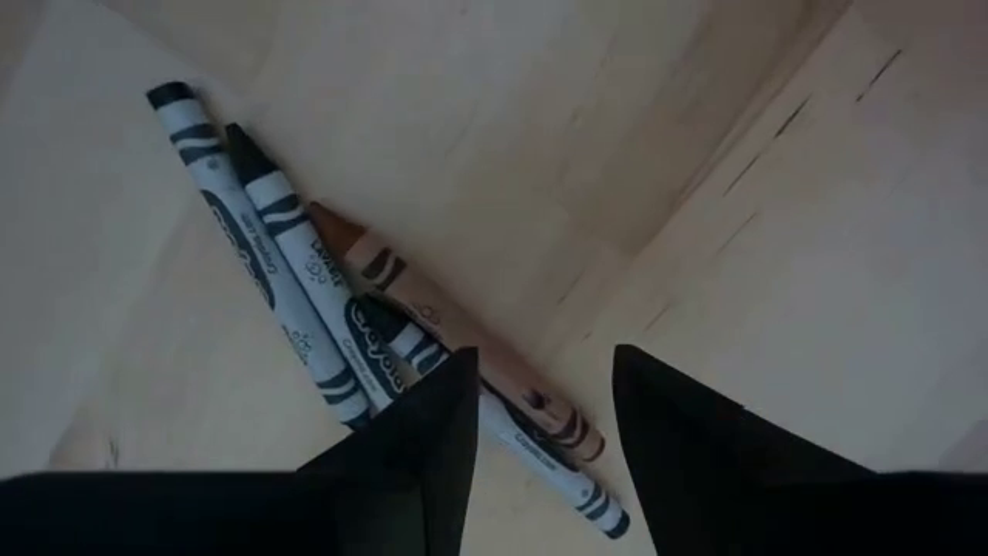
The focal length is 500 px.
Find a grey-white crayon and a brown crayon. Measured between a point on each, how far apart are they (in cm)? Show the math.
Grey-white crayon: at (173, 99), depth ≈ 10.3 cm
Brown crayon: at (351, 241), depth ≈ 11.3 cm
Offset in the image plane ≈ 4.5 cm
Depth offset = 11.3 - 10.3 = 1.0 cm
Distance = √(offset in the image plane² + depth offset²) = √(4.5² + 1.0²) = 4.6 cm
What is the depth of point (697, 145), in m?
0.11
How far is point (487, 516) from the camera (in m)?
0.14
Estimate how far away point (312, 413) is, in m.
0.12
